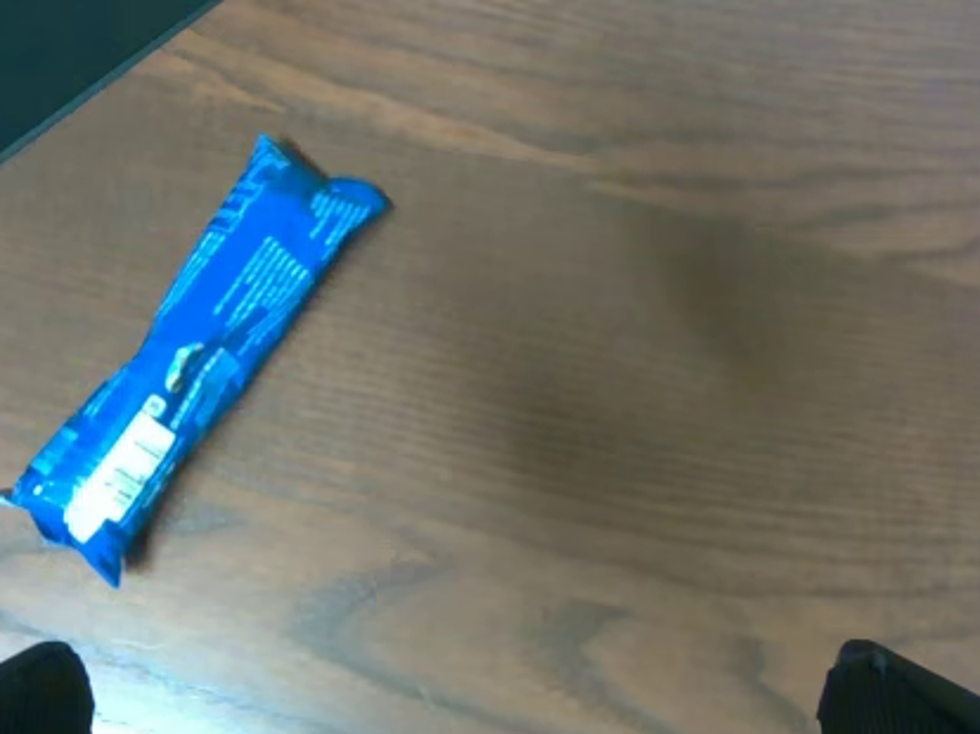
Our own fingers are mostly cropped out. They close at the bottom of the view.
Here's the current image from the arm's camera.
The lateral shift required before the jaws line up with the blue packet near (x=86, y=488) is 5.0 in left.
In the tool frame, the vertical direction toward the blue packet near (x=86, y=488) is down.
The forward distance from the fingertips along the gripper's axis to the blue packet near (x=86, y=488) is 6.3 in.
